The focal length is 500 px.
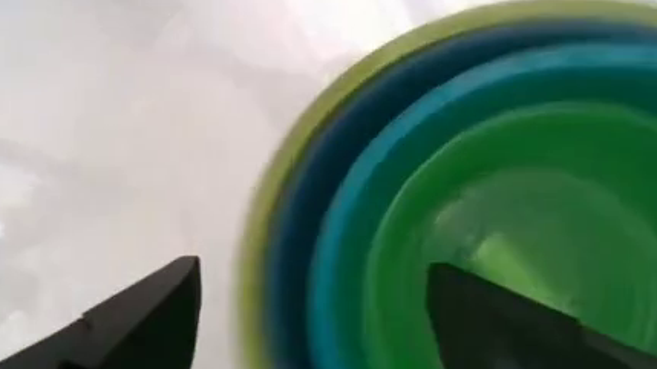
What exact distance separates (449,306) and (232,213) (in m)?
0.192

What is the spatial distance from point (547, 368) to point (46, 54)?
0.368 meters

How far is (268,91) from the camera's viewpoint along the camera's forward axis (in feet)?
0.956

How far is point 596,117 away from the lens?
0.176 m

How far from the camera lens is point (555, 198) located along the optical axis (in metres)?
0.193

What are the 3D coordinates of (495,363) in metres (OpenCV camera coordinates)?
(0.027, 0.029, 0.083)

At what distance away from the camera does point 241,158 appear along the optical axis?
28.2 cm

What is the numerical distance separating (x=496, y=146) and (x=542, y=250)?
45 mm

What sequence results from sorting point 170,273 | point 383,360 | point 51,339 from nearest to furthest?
1. point 51,339
2. point 170,273
3. point 383,360

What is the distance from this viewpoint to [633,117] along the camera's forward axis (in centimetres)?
17.3

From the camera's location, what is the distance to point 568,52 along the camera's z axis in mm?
166

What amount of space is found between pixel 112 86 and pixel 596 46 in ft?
0.888

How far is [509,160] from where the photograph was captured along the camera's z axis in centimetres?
18.7

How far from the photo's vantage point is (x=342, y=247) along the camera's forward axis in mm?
169

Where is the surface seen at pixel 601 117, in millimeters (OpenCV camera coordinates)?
(89, -22, 176)

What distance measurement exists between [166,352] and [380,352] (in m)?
0.103

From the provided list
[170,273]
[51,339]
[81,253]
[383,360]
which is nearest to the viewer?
[51,339]

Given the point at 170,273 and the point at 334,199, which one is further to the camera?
the point at 334,199

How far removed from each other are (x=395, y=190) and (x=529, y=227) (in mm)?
56

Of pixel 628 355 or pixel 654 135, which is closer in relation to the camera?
pixel 628 355

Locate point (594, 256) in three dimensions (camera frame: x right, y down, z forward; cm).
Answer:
(9.8, 2.7, 19.5)

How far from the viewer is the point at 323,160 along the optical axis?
0.172 metres

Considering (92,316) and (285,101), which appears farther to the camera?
(285,101)
